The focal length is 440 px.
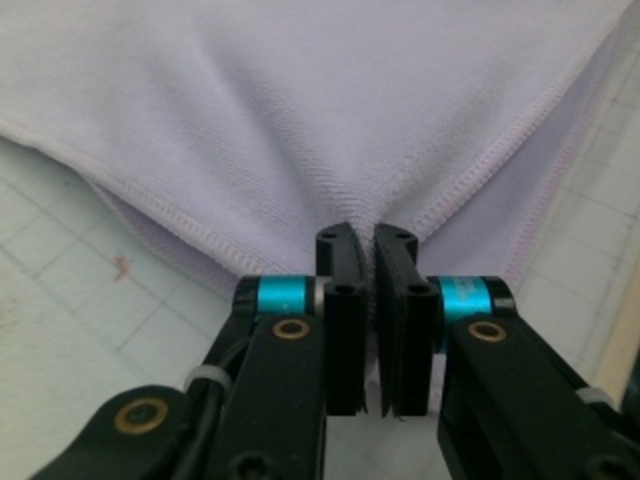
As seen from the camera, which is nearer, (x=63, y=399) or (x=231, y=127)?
(x=63, y=399)

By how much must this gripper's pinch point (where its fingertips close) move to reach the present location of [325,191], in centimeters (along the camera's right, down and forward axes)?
(-0.8, -2.2, 1.6)

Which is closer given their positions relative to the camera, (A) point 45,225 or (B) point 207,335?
(B) point 207,335

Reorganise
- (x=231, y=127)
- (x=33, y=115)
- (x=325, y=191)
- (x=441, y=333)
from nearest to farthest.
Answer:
(x=441, y=333)
(x=325, y=191)
(x=231, y=127)
(x=33, y=115)

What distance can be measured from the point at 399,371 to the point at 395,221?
0.056 meters

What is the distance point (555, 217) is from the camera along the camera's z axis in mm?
155

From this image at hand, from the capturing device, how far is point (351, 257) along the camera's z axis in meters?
0.095

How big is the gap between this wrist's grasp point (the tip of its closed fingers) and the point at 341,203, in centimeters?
2.2

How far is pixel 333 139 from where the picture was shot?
0.482 feet

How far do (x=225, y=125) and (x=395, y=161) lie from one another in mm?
68

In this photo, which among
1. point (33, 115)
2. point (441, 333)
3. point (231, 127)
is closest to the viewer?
point (441, 333)

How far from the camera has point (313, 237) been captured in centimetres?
13.3

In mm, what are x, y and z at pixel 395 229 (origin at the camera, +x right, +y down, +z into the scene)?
(19, -3, 111)

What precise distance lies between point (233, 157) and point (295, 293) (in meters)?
0.089

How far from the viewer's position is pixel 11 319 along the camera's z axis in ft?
0.481

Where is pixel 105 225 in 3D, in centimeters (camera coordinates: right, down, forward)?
(-8.3, -0.6, 16.7)

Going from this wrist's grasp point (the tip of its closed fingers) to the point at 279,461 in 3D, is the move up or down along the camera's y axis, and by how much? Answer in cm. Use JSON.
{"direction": "down", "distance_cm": 1.7}

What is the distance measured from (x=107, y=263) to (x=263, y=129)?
0.245 ft

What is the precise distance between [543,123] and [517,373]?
0.146 metres

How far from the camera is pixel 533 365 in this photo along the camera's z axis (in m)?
0.063

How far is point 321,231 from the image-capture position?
11.9 cm

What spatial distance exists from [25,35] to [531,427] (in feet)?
0.891

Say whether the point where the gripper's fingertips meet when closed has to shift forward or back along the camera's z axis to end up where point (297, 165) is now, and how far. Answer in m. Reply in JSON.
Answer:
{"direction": "forward", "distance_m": 0.029}

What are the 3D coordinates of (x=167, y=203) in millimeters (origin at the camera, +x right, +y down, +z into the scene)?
(-52, -13, 147)

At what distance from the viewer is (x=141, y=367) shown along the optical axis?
0.441 ft

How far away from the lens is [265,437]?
50mm

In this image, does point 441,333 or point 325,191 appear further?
point 325,191
